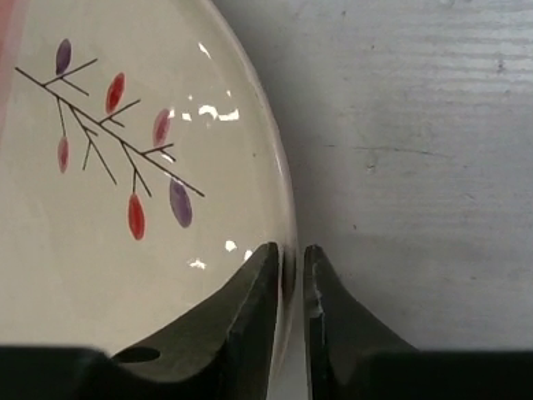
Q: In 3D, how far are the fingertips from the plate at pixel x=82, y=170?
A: 89 mm
